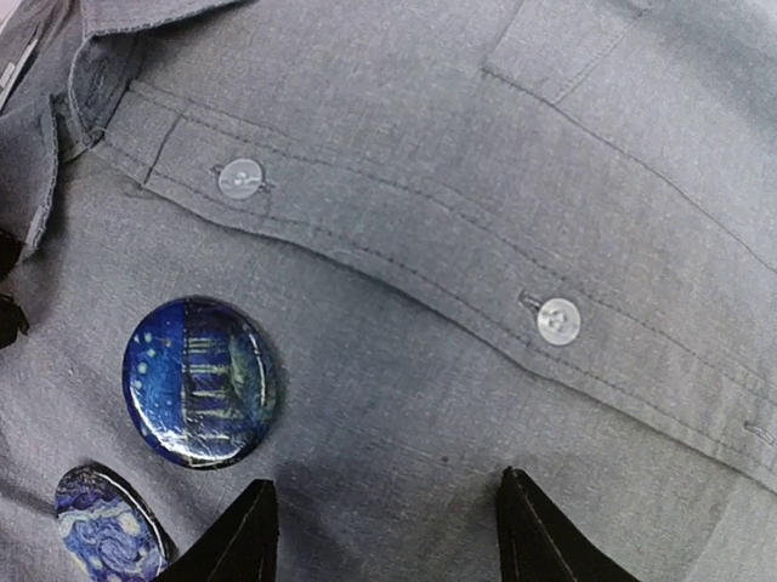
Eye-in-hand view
(1) Suppose the white button at (560,315) moved straight down the image without any sideways drift. Would it end up in the right half of the frame?
Solution: yes
(2) Which side of centre would the white button at (560,315) appear on in a copy of this photo wrongly mirrored left-to-right twice, right or left?
Solution: right
